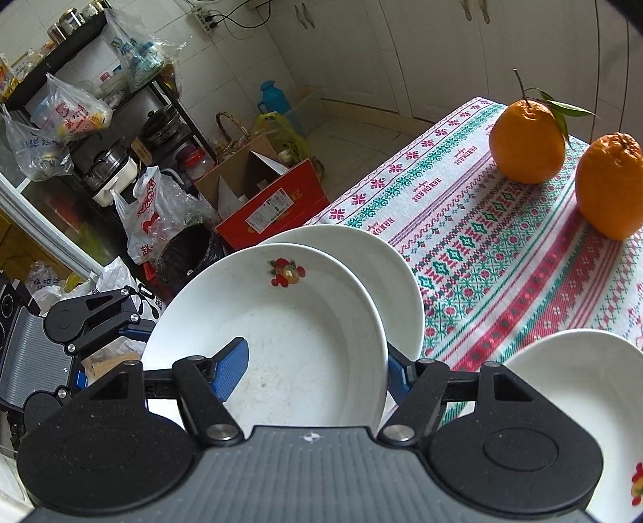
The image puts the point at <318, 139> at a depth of 146cm.
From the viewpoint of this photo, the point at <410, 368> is 10cm away.
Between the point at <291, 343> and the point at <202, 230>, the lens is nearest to the point at <291, 343>.
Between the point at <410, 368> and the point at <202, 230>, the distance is 92cm.
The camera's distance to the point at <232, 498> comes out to 4cm.
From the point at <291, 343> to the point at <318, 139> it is 150cm.
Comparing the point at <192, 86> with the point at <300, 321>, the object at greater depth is the point at <192, 86>.
